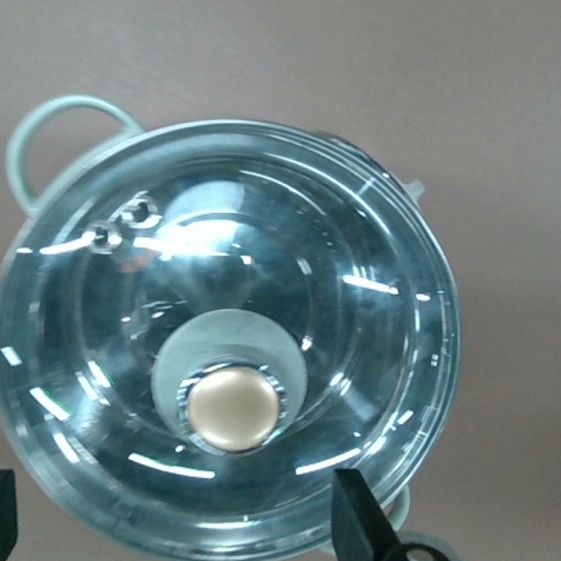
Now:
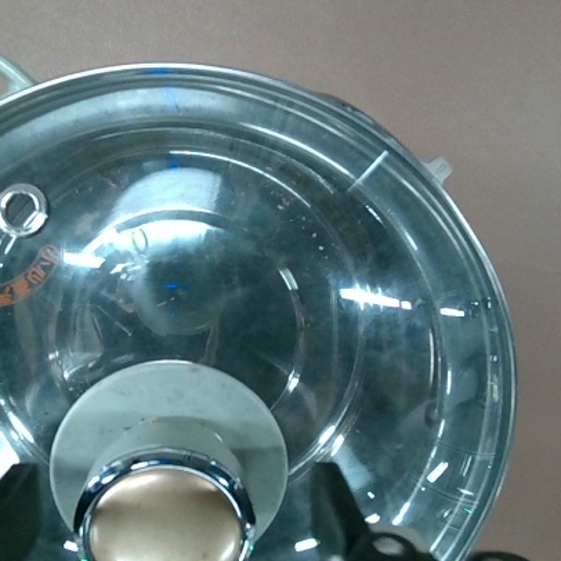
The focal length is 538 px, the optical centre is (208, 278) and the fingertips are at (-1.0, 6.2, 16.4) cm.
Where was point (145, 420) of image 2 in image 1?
[217, 346]
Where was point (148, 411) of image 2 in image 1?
[219, 341]
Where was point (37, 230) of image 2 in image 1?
[154, 225]
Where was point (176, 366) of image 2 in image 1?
[237, 313]
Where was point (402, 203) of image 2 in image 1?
[386, 212]
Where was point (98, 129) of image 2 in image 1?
[186, 158]
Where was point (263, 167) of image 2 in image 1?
[290, 184]
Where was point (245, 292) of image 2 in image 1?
[277, 271]
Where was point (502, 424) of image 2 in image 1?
[449, 382]
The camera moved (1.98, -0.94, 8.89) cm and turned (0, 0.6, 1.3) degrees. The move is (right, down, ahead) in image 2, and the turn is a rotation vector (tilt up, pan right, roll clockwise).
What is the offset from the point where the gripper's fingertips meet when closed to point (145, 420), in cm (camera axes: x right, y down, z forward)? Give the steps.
Same point in image 1: (217, 346)
Lens distortion: small
With the camera's turn undone = (217, 346) rotated by (0, -0.6, -1.3) degrees = (213, 346)
Disparity in y = 346 - 420 = -74 px
Pixels from centre = 346 - 278 = 68 px
Depth = (focal length * move down - pixels from centre * move ahead) / disparity = (538 * (-0.94) - 68 * 8.89) / (-74) = (-505.72 - 604.52) / (-74) = -1110.24 / (-74) = 15.0 cm
Right of the camera = (x - centre x) * depth / focal length = (145 - 208) * 15.0 / 538 = -1.8 cm
Down from the camera = (y - centre y) * depth / focal length = (420 - 278) * 15.0 / 538 = 4.0 cm
From the fingertips = (right, down, depth) - fingertips = (-1.8, 4.0, 15.0) - (-1.0, 6.2, 16.4) = (-0.8, -2.2, -1.4) cm
Between the fingers? no
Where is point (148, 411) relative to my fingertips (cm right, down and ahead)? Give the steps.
Same point in image 1: (219, 341)
Lens distortion: small
With the camera's turn undone = (219, 341) rotated by (0, -0.6, -1.3) degrees = (215, 341)
Disparity in y = 341 - 411 = -70 px
Pixels from centre = 341 - 278 = 63 px
Depth = (focal length * move down - pixels from centre * move ahead) / disparity = (538 * (-0.94) - 63 * 8.89) / (-70) = (-505.72 - 560.07) / (-70) = -1065.79 / (-70) = 15.2 cm
Right of the camera = (x - centre x) * depth / focal length = (148 - 208) * 15.2 / 538 = -1.7 cm
Down from the camera = (y - centre y) * depth / focal length = (411 - 278) * 15.2 / 538 = 3.8 cm
From the fingertips = (right, down, depth) - fingertips = (-1.7, 3.8, 15.2) - (-1.0, 6.2, 16.4) = (-0.7, -2.4, -1.2) cm
Between the fingers? no
